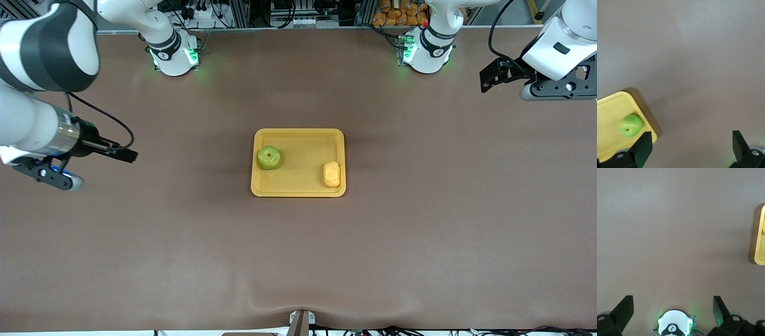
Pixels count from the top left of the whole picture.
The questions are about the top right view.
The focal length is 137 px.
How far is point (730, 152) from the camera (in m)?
0.682
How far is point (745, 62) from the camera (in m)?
0.534
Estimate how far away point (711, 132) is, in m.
0.632
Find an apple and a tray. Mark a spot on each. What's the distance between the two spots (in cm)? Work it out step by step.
Apple: at (630, 125), depth ≈ 50.7 cm
Tray: at (603, 112), depth ≈ 55.2 cm
Offset across the image ≈ 14.1 cm
Depth offset = 55.2 − 50.7 = 4.5 cm
Straight-line distance = √(offset across the image² + depth offset²) = √(14.1² + 4.5²) = 14.8 cm
